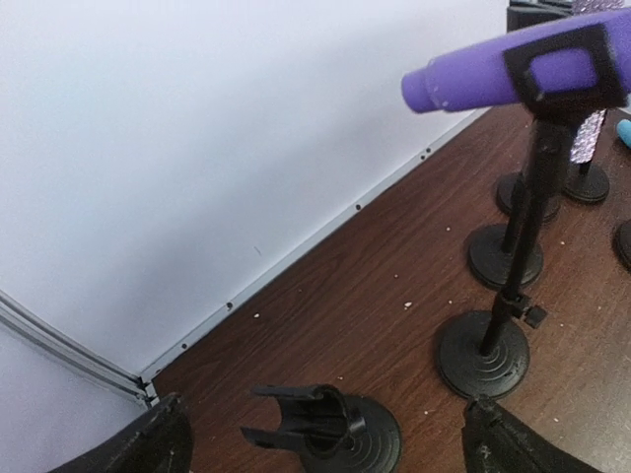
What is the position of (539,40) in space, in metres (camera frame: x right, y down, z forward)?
(0.081, -0.078, 0.091)

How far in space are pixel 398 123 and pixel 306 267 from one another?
298 mm

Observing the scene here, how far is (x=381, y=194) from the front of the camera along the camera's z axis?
0.556 meters

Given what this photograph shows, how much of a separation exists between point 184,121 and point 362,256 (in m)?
0.303

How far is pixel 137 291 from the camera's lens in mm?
404

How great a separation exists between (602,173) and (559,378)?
1.226 feet

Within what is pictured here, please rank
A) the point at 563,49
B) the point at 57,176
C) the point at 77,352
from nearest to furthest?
the point at 563,49
the point at 57,176
the point at 77,352

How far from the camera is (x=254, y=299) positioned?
19.23 inches

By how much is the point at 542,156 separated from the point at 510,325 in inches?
10.86

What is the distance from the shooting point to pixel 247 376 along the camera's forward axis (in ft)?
1.345

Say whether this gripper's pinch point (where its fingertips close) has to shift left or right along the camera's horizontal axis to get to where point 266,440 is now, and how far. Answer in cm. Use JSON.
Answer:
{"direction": "left", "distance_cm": 3.0}

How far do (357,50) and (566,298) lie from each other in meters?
0.444

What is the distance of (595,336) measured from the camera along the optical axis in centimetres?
30.6

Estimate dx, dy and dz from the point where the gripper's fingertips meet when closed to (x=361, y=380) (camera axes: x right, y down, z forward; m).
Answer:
(0.043, 0.106, 0.278)

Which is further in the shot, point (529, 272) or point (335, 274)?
point (335, 274)

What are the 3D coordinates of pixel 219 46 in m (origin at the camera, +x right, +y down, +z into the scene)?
(-0.116, -0.221, 0.310)

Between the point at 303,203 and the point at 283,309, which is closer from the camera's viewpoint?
the point at 283,309

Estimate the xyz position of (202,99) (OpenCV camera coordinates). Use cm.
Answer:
(-13.8, -16.7, 33.4)

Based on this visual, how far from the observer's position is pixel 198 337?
48.1 cm

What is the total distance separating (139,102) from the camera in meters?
0.290

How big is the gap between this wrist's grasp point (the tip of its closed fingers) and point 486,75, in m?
0.143

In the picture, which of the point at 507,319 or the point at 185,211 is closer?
the point at 507,319

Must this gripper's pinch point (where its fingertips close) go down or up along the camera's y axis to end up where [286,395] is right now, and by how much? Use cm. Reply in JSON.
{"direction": "down", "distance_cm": 2.5}

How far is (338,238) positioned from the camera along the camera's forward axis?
0.519m

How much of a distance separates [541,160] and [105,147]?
378 millimetres

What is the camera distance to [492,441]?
2.87 inches

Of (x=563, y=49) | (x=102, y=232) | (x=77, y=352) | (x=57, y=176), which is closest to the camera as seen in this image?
(x=563, y=49)
